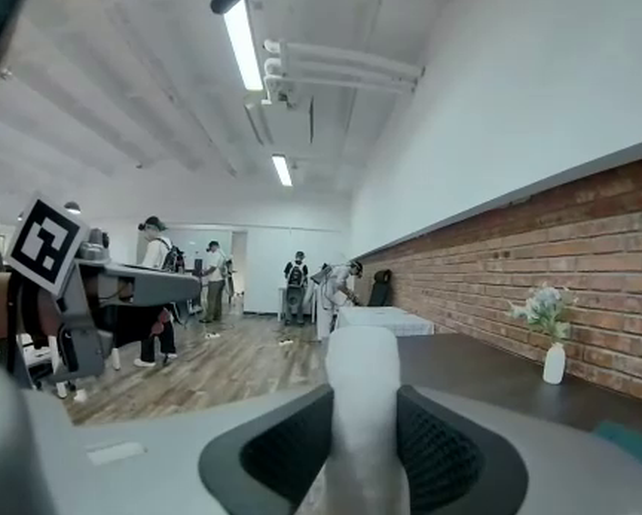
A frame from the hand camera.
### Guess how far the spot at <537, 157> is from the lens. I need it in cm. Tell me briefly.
The distance from the camera to the spot at <537, 157> is 50.1cm.

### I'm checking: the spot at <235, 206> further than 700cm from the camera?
no

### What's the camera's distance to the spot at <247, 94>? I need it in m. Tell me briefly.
The spot at <247, 94> is at a depth of 2.019m.

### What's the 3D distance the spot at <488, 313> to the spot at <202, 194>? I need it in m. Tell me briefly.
The distance separating the spot at <488, 313> and the spot at <202, 194> is roughly 5.437m.

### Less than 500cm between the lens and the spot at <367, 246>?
yes

